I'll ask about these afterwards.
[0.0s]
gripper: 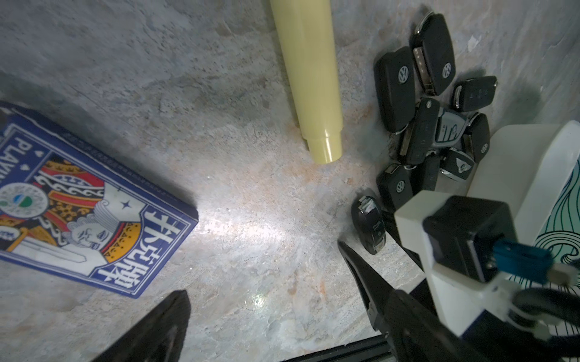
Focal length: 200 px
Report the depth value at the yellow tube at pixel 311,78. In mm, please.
122

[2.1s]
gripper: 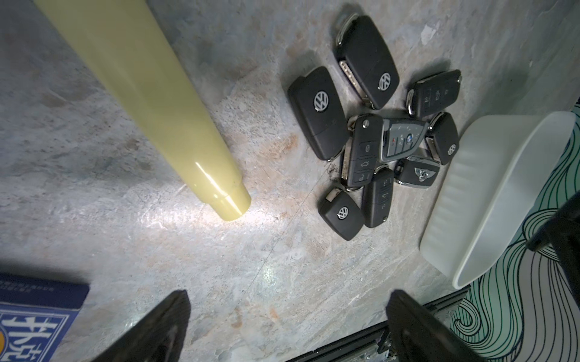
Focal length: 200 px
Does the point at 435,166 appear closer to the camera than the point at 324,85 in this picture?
no

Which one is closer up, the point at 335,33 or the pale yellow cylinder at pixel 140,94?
pale yellow cylinder at pixel 140,94

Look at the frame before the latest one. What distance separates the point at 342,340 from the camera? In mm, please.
292

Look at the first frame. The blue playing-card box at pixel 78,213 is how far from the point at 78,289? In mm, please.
61

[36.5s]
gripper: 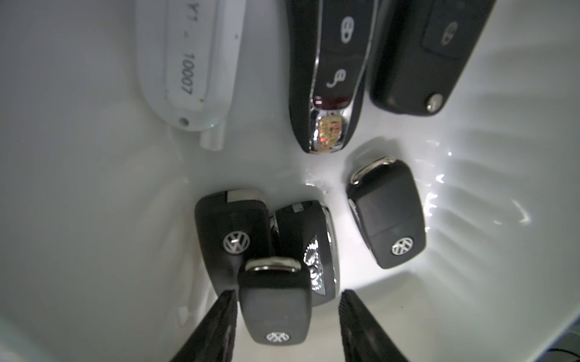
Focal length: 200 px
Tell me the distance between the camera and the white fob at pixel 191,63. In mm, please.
67

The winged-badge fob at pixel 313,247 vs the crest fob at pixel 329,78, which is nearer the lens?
crest fob

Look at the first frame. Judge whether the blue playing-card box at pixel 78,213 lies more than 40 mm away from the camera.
yes

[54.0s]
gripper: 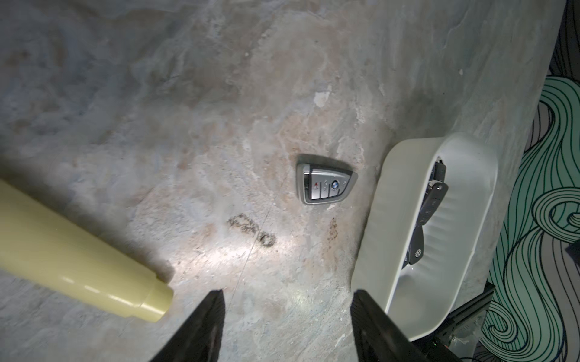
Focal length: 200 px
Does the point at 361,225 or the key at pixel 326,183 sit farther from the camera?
point at 361,225

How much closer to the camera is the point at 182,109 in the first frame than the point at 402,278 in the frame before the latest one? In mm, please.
37

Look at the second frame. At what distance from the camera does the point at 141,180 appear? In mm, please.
125

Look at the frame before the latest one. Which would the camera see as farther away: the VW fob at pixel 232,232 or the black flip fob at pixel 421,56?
VW fob

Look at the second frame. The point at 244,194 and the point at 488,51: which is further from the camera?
point at 488,51

